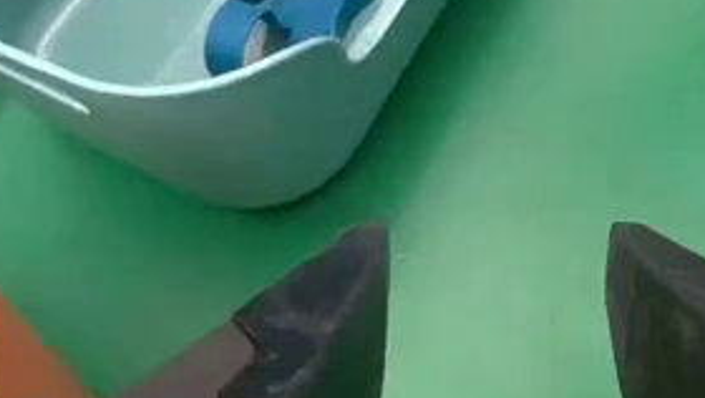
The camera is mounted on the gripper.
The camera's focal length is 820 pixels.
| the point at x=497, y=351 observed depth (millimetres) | 277 |
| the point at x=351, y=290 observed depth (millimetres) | 83 |
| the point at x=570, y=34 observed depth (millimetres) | 324 |
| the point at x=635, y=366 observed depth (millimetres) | 90 |
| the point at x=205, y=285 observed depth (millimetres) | 297 |
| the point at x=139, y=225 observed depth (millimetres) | 310 |
